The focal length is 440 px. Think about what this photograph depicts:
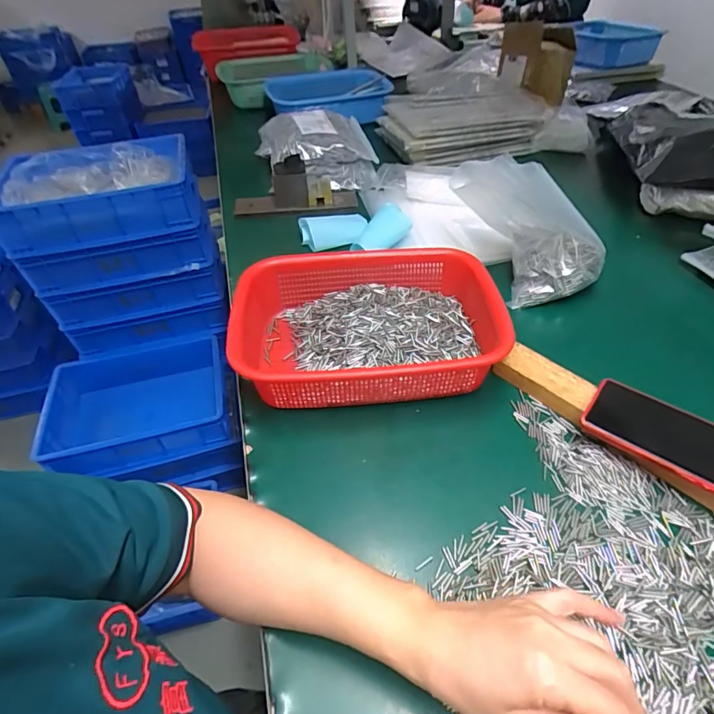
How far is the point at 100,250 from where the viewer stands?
1014 mm

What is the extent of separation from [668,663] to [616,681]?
11.2cm

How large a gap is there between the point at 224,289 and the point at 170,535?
37.79 inches

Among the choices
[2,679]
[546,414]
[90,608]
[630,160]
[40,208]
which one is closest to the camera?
[2,679]

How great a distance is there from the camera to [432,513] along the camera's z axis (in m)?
0.387

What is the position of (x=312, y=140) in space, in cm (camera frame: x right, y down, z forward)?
(-7.8, -39.1, 81.5)

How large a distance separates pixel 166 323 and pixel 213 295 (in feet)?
0.471

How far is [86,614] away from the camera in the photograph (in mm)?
220

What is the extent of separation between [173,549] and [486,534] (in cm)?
24.5

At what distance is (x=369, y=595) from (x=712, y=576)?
271 mm

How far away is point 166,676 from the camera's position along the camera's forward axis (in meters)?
0.234

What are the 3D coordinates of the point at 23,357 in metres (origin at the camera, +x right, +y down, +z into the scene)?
(-0.960, 0.002, 1.310)

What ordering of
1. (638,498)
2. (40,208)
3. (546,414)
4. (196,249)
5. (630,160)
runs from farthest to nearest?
1. (196,249)
2. (40,208)
3. (630,160)
4. (546,414)
5. (638,498)

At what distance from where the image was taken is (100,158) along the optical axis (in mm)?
1091

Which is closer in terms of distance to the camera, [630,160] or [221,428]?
[630,160]

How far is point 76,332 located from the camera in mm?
1129

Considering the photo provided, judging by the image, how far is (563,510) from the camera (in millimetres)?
382

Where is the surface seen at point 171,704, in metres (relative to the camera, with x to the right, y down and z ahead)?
(-0.095, 0.179, 0.227)

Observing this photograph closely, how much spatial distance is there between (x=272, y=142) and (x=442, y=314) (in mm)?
583

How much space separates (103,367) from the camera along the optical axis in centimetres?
119.1

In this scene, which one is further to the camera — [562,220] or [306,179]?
[306,179]

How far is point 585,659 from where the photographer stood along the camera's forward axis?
232mm

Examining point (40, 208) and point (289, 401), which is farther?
point (40, 208)
